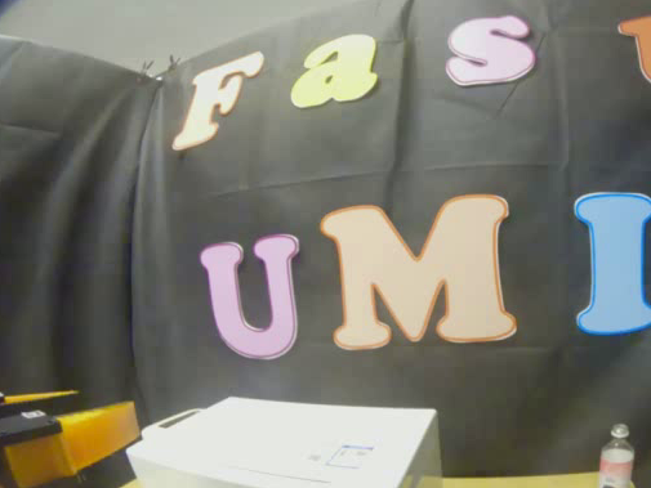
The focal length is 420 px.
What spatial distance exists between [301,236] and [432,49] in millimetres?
545

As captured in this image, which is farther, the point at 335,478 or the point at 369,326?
the point at 369,326

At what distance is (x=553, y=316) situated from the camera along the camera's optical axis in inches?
25.94

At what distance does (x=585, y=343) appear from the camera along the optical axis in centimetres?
63.0

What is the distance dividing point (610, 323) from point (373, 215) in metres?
0.52

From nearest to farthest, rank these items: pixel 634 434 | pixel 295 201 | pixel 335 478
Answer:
1. pixel 335 478
2. pixel 634 434
3. pixel 295 201

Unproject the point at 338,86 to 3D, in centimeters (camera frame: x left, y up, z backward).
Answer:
(0.3, 41.3, -91.0)

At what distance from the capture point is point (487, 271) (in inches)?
28.14

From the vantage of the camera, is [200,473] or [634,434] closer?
[200,473]

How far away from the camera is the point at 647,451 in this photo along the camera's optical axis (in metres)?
0.54

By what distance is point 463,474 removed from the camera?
27.77 inches

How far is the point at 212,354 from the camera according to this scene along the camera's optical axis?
38.78 inches

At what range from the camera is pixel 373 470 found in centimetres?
41.3

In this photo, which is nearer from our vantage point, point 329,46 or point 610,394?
point 610,394

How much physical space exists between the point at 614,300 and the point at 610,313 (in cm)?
2.9

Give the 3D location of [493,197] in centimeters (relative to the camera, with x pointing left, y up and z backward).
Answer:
(-30.2, 10.5, -72.1)

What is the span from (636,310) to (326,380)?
2.156ft

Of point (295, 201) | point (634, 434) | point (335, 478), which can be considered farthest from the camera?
point (295, 201)

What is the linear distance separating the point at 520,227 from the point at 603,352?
32.0 cm

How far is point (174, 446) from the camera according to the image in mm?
547

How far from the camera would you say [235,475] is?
43.8cm

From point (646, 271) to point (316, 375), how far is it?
72.1 cm

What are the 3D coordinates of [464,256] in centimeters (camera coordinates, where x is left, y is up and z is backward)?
(-25.6, -2.5, -73.5)
